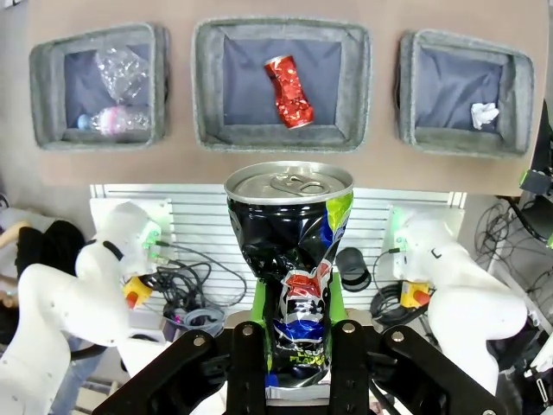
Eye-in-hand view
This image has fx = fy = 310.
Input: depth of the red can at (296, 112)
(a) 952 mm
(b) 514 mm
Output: b
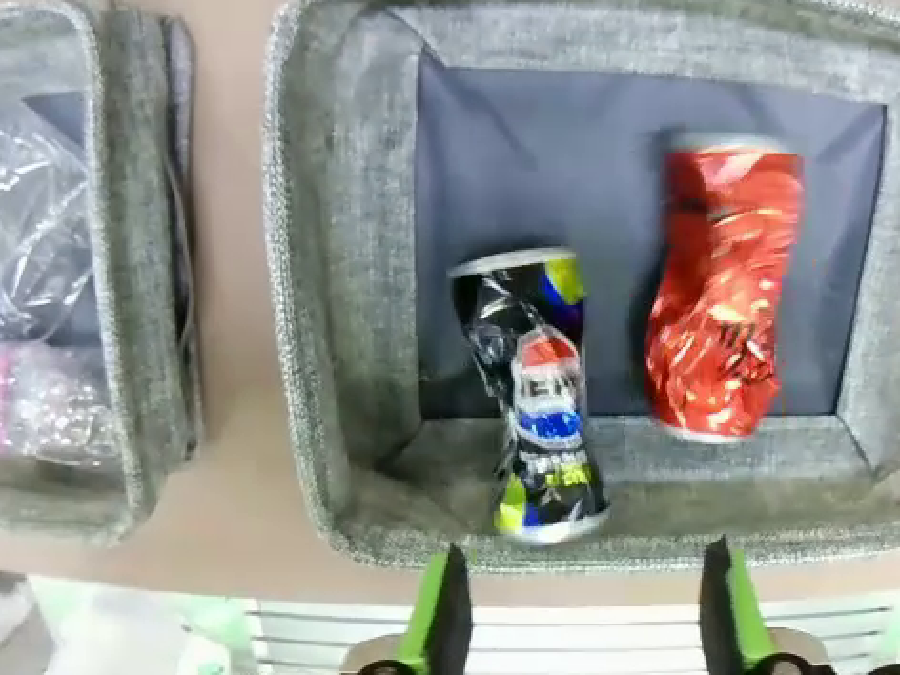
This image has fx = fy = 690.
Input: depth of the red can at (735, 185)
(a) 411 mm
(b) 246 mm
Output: b
